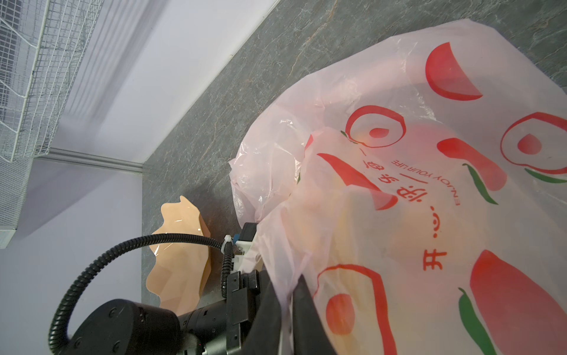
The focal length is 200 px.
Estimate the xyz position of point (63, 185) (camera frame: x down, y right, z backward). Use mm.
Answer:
(42, -752, -670)

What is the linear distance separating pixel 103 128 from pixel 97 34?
31.2 cm

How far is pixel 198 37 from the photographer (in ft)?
1.65

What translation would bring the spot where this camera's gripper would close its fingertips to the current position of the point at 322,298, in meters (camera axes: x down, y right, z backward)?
(0.014, 0.021, -0.014)

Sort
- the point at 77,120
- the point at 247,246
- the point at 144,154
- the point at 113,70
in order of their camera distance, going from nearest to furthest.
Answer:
1. the point at 247,246
2. the point at 113,70
3. the point at 77,120
4. the point at 144,154

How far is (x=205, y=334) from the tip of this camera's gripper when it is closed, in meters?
0.16

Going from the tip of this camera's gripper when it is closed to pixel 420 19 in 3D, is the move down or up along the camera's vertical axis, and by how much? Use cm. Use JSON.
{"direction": "up", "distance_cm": 24.3}

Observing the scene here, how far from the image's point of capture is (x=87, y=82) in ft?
1.73

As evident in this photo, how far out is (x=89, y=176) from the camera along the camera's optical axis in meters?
0.73

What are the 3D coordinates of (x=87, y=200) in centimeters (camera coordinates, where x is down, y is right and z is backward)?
(9.5, -70.0, -69.9)

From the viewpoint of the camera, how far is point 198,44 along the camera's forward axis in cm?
51.8

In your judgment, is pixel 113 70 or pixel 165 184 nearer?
pixel 113 70

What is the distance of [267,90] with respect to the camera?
42.8 centimetres

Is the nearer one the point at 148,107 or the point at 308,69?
the point at 308,69

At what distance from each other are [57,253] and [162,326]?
0.72 meters

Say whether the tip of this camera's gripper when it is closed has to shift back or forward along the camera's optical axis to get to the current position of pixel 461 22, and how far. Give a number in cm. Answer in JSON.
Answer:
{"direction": "forward", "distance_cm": 14.2}

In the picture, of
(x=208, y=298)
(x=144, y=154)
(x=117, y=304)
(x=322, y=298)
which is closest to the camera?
(x=322, y=298)

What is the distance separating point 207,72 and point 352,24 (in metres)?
0.42

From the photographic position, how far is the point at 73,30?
31.3 centimetres

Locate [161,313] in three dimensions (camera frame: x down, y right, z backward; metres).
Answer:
(0.125, -0.118, -0.188)

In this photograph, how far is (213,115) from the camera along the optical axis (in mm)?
545

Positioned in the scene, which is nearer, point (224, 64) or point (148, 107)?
point (224, 64)

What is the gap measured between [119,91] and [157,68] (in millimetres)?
135

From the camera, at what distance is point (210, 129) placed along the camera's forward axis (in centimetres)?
54.6

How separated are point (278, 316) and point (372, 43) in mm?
353

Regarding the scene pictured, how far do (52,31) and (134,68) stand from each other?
251 mm

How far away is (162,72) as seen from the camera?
21.83 inches
